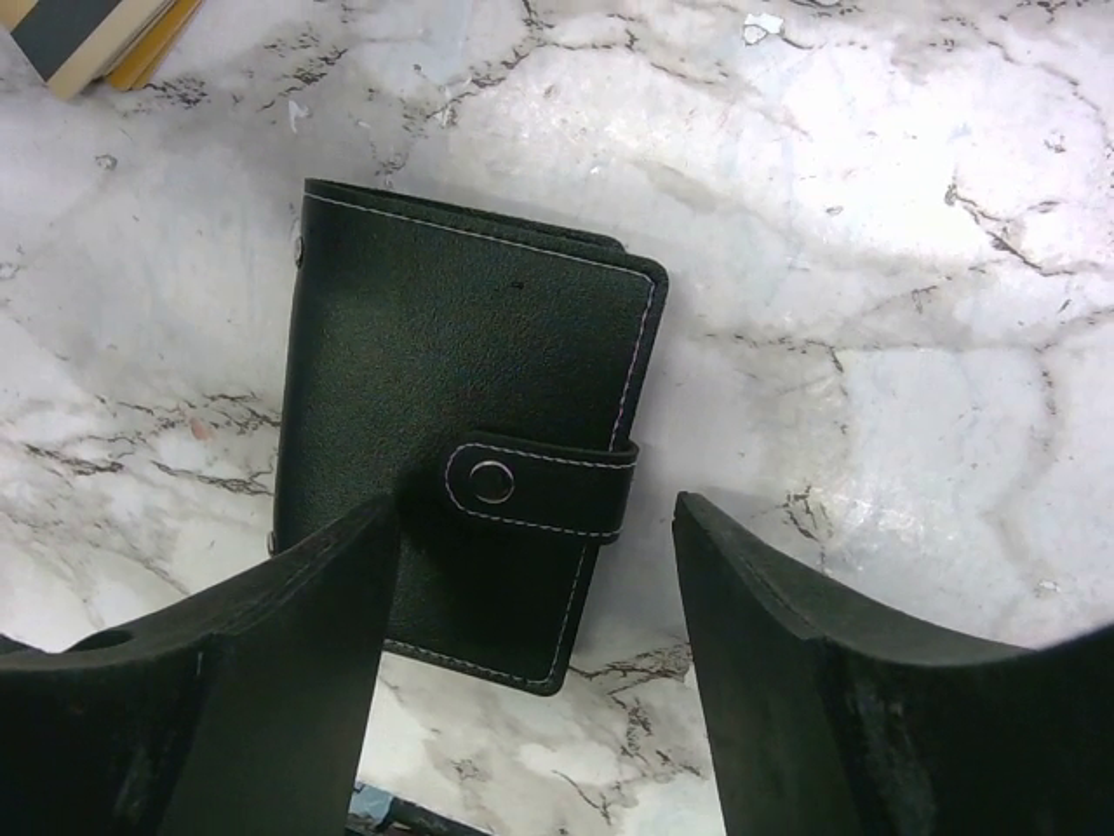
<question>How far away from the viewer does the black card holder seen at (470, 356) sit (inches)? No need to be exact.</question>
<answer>Estimated at 6 in.</answer>
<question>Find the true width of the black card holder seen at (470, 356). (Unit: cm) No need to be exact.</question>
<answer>The black card holder seen at (470, 356): about 8 cm.</answer>
